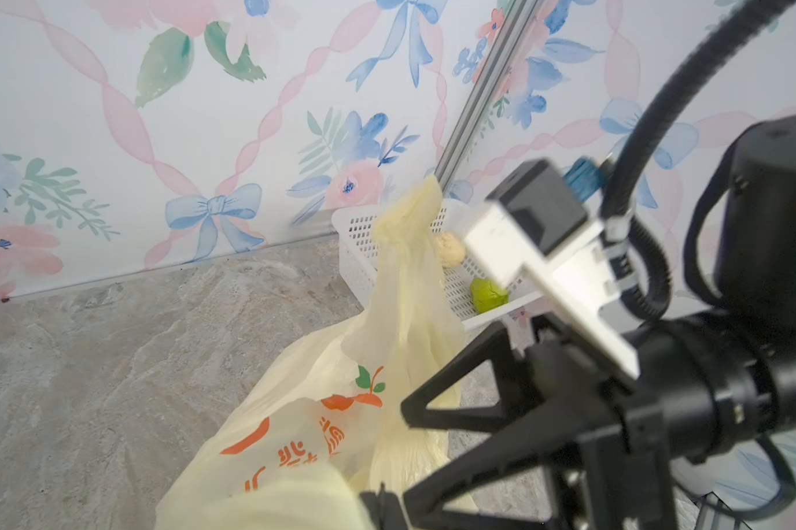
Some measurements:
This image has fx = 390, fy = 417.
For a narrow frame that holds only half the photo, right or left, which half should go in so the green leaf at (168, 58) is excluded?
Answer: right
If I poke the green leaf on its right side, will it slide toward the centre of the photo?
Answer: no
